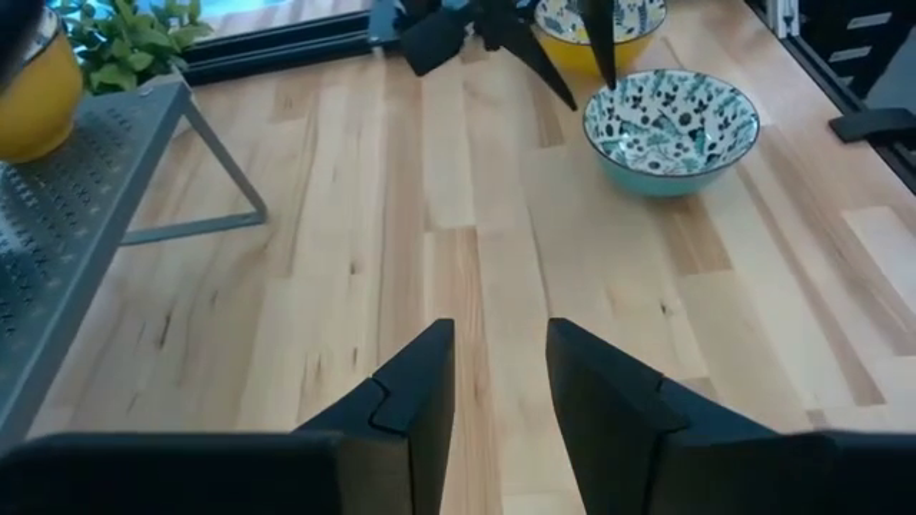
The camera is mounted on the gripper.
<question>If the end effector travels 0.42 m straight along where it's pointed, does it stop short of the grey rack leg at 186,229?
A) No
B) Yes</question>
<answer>A</answer>
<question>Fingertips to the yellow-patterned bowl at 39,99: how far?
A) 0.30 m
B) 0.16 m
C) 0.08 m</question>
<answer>A</answer>
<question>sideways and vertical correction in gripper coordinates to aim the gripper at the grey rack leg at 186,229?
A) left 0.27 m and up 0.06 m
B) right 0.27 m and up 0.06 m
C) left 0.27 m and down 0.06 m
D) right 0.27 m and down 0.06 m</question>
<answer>C</answer>
